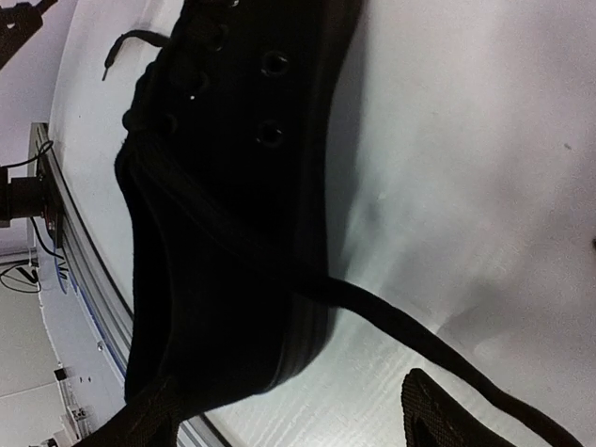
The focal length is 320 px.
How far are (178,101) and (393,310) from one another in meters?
0.101

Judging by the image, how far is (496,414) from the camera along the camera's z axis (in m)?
0.087

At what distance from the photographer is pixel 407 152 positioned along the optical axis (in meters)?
0.103

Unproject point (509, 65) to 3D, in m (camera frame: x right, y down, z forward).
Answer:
(0.066, -0.049, 0.078)

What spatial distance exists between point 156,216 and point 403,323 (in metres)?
0.090

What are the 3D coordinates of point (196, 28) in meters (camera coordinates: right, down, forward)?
(-0.033, -0.064, 0.090)

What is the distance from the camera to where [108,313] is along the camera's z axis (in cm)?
26.7

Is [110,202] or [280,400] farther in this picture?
[110,202]

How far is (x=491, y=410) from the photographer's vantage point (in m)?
0.088

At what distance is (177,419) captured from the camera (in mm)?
87

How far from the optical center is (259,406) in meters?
0.161

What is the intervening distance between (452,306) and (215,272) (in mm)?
79

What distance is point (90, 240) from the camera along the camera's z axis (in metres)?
0.309

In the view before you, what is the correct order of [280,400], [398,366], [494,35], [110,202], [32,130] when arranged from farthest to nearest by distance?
[32,130]
[110,202]
[280,400]
[398,366]
[494,35]

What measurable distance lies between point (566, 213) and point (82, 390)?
674mm

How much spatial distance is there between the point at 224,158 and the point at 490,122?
84 mm

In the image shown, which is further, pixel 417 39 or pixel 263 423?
pixel 263 423

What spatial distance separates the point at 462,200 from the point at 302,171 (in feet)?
0.171

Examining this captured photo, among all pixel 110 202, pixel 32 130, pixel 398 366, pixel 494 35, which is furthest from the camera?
pixel 32 130

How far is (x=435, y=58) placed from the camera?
92 mm

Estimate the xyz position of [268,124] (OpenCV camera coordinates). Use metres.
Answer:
(-0.009, -0.031, 0.098)

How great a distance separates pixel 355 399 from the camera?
0.123 m

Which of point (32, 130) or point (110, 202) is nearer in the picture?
point (110, 202)
